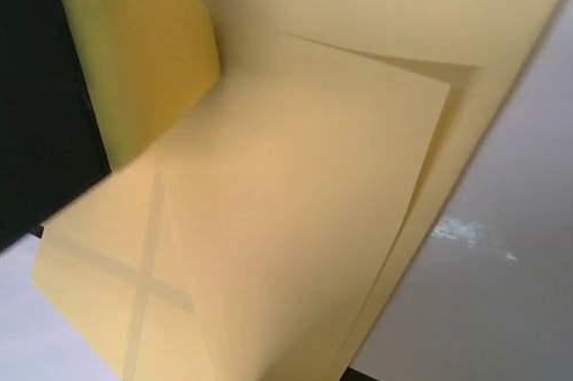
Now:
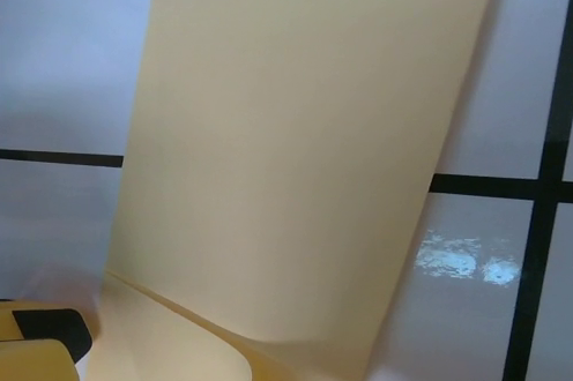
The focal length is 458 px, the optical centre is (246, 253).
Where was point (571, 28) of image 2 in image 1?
out of view
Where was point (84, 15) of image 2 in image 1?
out of view
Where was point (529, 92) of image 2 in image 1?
out of view
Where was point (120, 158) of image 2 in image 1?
out of view
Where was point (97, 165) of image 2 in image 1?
out of view
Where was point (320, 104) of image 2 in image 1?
out of view
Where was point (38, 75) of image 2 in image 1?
out of view
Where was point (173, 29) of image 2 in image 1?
out of view
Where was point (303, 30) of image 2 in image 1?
out of view
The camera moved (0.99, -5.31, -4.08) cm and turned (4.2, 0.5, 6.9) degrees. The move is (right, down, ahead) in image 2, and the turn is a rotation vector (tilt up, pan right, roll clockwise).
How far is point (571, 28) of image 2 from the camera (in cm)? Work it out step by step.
In image 1: out of view, so can't triangulate
Depth by eye ~ 8.2 cm
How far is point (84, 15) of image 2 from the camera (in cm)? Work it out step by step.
In image 1: out of view, so can't triangulate
Depth by eye ~ 15.3 cm
